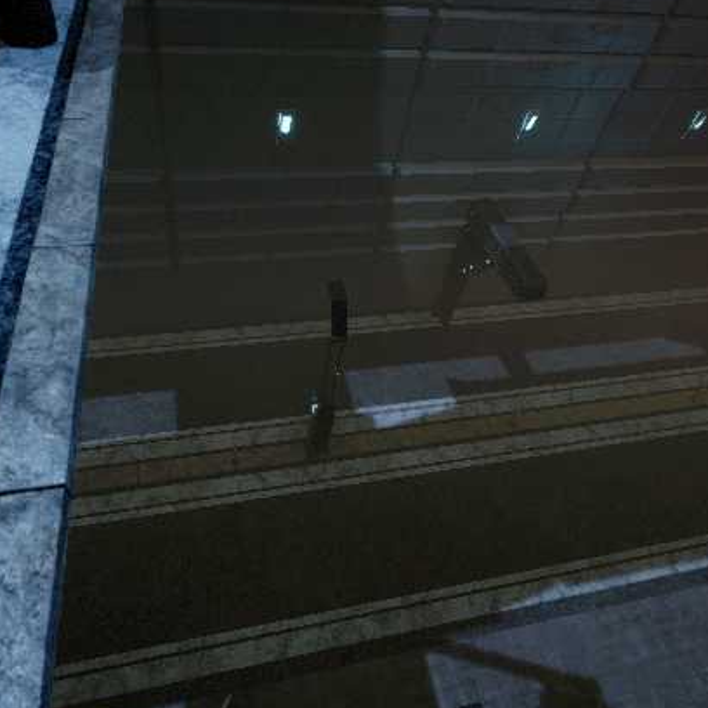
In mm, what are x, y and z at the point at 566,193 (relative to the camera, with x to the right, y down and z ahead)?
(6422, -4962, 16814)

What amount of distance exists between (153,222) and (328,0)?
6.92 m

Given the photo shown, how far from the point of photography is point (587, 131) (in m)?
15.3

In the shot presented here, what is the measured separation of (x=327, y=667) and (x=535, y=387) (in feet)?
33.3

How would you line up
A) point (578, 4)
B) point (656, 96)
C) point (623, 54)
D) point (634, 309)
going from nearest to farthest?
point (578, 4)
point (623, 54)
point (656, 96)
point (634, 309)

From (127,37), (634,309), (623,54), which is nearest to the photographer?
(127,37)

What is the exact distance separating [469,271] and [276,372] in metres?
6.68

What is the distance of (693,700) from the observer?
13.8m

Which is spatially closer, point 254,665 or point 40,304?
point 40,304

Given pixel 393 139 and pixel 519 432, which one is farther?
pixel 519 432

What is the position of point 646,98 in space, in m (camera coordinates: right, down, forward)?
(7.95, -7.04, 14.86)

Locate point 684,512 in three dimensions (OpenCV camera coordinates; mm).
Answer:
(8953, 4161, 16581)

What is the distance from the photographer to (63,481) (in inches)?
75.7

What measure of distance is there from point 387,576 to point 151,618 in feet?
17.7

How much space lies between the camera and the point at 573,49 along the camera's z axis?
42.2ft

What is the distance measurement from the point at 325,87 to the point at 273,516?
1056cm

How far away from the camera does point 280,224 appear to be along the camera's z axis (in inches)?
588

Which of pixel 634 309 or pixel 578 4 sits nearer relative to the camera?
pixel 578 4

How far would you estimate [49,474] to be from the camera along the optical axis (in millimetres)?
1931

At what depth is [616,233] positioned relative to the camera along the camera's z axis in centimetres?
1908

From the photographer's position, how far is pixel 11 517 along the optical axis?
183 centimetres

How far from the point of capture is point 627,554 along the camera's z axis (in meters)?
15.6

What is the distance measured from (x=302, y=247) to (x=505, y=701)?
38.2 ft
